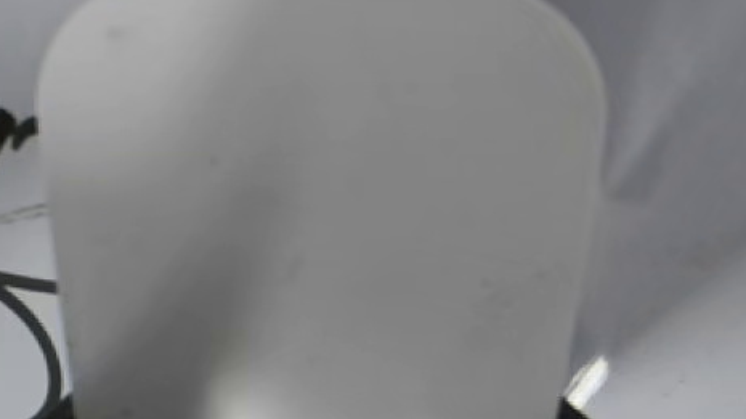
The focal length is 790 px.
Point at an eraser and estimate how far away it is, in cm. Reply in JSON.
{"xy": [321, 288], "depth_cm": 9.8}
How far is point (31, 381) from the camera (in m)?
0.16
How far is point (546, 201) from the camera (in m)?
0.09
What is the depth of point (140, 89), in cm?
9.0
